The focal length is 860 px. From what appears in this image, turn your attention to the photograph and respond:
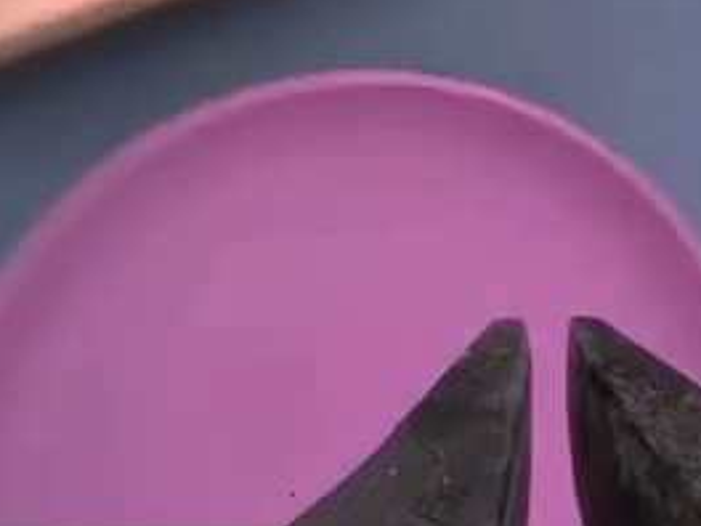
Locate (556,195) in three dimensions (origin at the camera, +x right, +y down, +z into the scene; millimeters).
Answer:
(53, -17, 217)

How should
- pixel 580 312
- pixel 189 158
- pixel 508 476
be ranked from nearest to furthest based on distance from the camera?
pixel 508 476, pixel 189 158, pixel 580 312

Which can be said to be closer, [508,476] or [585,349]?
[508,476]

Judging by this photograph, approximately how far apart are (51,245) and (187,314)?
1.30 inches

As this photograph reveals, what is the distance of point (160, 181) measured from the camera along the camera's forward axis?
19.3cm

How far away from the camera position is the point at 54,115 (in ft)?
0.686

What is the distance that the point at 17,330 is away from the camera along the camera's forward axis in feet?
0.606

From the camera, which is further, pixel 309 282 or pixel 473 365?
pixel 309 282

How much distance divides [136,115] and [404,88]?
0.211 ft

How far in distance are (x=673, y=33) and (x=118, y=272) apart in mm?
167

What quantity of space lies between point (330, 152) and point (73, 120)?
0.060 metres

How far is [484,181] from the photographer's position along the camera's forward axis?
21.5 cm

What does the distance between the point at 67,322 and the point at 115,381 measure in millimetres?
17

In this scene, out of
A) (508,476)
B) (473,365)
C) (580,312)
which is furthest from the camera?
(580,312)

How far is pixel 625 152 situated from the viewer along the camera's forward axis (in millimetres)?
236

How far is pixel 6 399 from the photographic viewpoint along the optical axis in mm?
185

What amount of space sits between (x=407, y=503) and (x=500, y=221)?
0.531 feet

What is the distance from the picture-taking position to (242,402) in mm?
206

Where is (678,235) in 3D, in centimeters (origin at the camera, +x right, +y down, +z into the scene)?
(8.4, -0.7, 21.2)

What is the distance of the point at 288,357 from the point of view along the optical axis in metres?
0.208

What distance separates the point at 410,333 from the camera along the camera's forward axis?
8.45 inches

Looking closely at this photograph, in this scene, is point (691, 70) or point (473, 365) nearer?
point (473, 365)

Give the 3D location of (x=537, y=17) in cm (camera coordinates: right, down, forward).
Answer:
(5.3, -6.9, 23.4)
